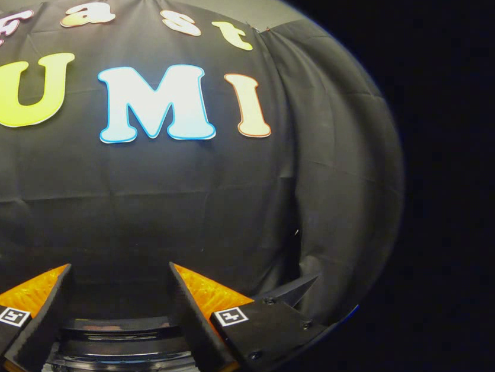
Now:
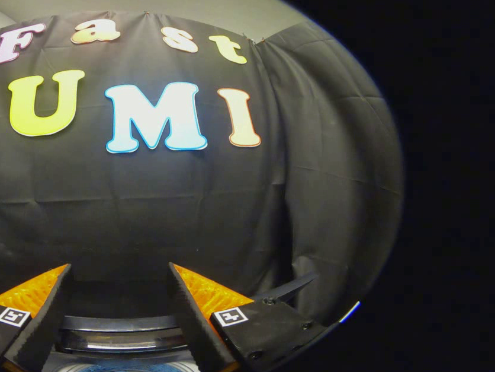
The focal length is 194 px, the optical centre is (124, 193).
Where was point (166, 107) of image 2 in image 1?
[168, 91]
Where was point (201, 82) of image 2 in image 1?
[206, 66]
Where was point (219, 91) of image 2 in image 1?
[226, 76]
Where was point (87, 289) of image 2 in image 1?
[84, 291]
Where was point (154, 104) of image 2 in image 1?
[154, 88]
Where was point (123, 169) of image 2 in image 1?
[120, 161]
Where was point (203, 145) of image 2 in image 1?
[211, 134]
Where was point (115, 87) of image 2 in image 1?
[110, 70]
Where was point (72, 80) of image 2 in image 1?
[60, 63]
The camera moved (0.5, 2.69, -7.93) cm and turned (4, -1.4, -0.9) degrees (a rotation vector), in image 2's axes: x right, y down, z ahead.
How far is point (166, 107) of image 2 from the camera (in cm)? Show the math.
Same point in image 1: (168, 91)
Lens distortion: too large to triangulate
Depth by eye ≈ 61.0 cm
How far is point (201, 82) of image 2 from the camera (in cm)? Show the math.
Same point in image 1: (206, 66)
Lens distortion: too large to triangulate
Depth by eye ≈ 60.4 cm
